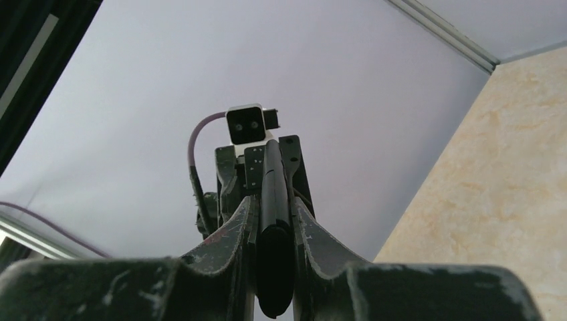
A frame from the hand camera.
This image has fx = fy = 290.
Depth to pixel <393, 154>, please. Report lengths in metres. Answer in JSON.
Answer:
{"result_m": 0.794}
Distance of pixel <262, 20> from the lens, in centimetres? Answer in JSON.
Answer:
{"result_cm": 73.6}
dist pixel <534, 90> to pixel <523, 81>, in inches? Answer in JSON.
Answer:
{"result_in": 2.1}
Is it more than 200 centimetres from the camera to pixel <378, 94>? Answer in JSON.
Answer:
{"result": false}
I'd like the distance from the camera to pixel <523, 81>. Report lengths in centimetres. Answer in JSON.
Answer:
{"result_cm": 61.5}
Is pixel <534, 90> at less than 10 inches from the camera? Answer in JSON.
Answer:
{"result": false}
